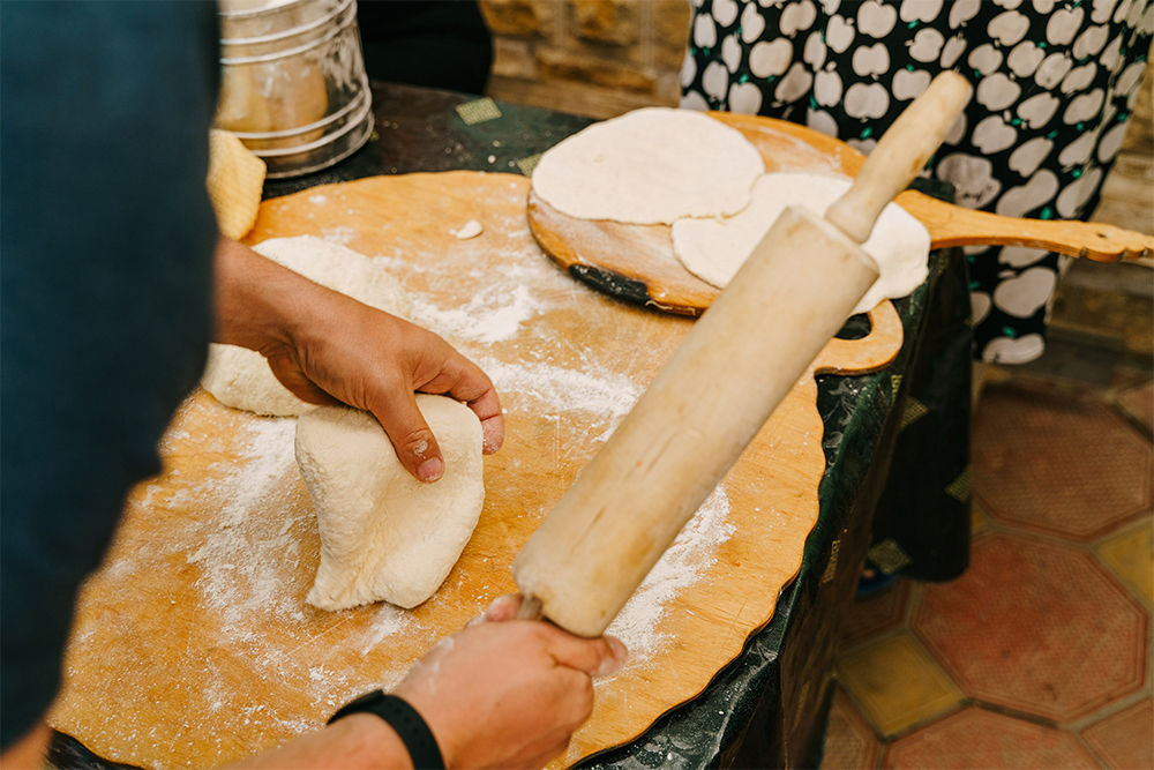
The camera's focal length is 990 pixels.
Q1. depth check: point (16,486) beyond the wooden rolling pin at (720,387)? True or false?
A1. false

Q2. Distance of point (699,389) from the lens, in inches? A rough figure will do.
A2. 20 in

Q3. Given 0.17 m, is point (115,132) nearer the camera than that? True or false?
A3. false

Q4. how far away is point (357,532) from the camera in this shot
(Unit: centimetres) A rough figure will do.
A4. 69 cm

